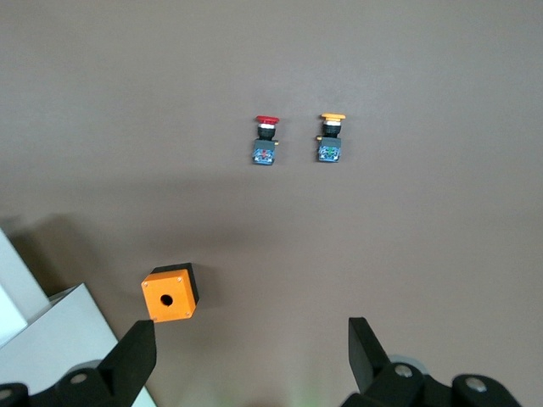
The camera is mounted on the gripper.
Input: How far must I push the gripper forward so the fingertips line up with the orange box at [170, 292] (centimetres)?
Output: 37.8 cm
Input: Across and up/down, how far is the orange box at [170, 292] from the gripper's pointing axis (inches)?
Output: left 6.2 in, then down 5.3 in
